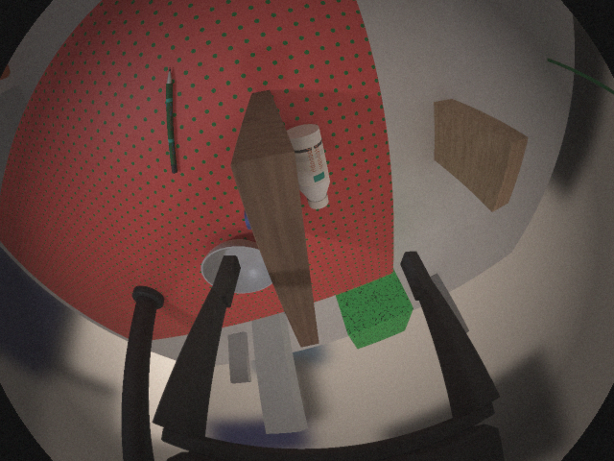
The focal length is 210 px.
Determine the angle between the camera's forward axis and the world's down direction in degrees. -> About 45 degrees
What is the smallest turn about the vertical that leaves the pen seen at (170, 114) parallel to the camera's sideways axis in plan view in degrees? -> About 79 degrees
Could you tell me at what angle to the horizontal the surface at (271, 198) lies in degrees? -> About 0 degrees
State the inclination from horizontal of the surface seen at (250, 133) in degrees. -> About 90 degrees
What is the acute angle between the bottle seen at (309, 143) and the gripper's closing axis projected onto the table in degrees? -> About 77 degrees
